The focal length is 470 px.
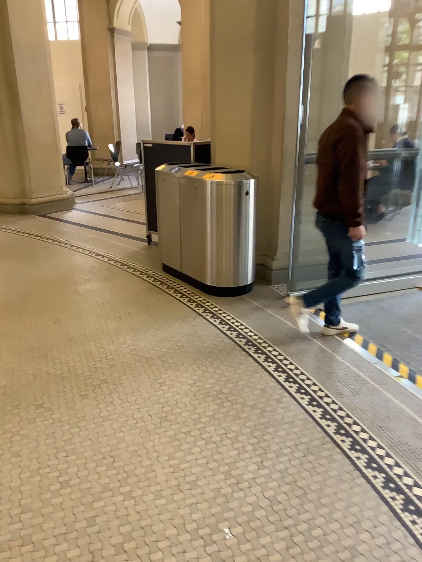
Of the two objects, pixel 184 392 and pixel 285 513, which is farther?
pixel 184 392

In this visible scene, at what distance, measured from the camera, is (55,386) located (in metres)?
2.70

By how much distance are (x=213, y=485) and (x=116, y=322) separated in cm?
178

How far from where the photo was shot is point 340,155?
2783mm

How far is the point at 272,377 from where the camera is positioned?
109 inches

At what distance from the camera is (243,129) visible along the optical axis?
409 cm

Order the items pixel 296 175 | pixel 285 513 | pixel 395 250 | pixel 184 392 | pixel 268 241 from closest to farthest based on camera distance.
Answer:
pixel 285 513
pixel 184 392
pixel 296 175
pixel 268 241
pixel 395 250

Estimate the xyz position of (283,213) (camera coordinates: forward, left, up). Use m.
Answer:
(4.11, -0.63, 0.58)

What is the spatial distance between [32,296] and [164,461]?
2.39 meters

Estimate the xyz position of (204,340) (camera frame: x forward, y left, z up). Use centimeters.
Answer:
(324, 5, -42)

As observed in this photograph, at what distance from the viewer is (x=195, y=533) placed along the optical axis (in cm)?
176

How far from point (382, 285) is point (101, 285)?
2509 millimetres

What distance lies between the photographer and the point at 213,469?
2.07 metres

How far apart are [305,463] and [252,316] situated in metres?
1.60

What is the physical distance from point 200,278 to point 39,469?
224cm

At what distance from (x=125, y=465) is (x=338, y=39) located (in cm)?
357

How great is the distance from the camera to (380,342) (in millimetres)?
3205

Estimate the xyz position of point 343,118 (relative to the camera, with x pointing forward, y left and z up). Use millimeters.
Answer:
(2852, -797, 979)

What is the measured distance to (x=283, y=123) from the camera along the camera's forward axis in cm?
390

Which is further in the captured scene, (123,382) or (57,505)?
(123,382)

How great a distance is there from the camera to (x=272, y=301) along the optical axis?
154 inches

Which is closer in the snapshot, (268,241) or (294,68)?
(294,68)

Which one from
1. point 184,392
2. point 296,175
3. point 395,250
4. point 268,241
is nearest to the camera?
point 184,392
